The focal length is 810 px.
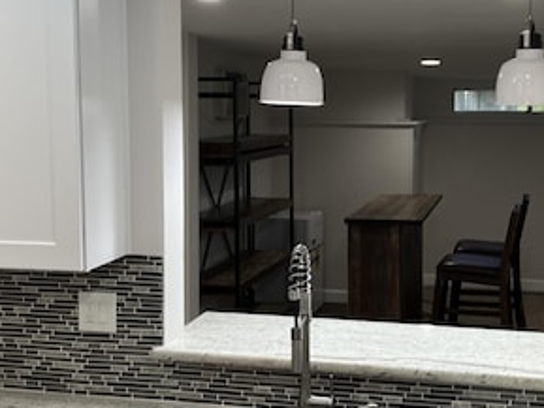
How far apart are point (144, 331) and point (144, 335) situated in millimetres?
11

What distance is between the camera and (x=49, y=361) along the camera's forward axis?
252 centimetres

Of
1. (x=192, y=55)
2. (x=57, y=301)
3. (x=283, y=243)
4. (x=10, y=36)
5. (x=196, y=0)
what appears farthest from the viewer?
(x=283, y=243)

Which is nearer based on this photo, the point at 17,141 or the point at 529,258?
the point at 17,141

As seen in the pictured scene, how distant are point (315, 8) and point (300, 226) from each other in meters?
4.25

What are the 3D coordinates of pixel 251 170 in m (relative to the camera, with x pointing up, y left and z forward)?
(0.30, 0.17, 7.04)

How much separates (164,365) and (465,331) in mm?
941

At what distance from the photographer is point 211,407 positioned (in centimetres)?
239

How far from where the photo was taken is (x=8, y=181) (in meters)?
2.15

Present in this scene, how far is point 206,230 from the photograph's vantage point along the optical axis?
5712 mm

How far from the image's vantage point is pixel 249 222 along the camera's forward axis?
5.91 metres

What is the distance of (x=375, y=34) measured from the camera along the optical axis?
462 cm

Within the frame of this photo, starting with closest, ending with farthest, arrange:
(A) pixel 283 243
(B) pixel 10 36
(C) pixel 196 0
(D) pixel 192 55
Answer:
(B) pixel 10 36 < (C) pixel 196 0 < (D) pixel 192 55 < (A) pixel 283 243

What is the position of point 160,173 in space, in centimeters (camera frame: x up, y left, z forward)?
(9, 32, 235)

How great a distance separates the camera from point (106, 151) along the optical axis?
224 centimetres

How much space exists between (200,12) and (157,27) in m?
1.70

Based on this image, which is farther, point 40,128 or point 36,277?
point 36,277

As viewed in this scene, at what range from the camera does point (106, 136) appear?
7.32ft

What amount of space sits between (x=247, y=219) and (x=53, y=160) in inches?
148

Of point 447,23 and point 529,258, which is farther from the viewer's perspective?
point 529,258

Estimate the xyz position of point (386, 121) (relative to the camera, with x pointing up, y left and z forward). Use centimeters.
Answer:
(83, -115, 798)

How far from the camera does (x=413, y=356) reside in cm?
230

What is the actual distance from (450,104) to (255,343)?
6560 mm
